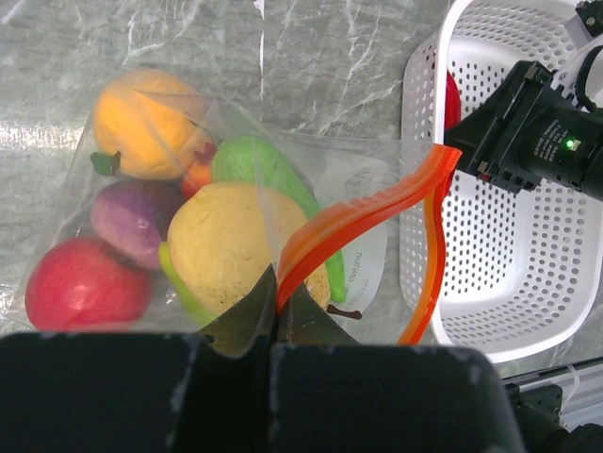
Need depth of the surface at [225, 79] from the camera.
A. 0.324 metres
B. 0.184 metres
A.
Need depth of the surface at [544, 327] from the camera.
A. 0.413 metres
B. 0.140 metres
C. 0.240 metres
A.
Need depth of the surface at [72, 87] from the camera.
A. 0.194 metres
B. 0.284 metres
B.
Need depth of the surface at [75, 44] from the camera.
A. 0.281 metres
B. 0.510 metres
A.
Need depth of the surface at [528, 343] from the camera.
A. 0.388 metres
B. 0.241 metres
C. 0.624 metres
A.
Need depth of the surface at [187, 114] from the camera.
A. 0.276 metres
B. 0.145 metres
A.
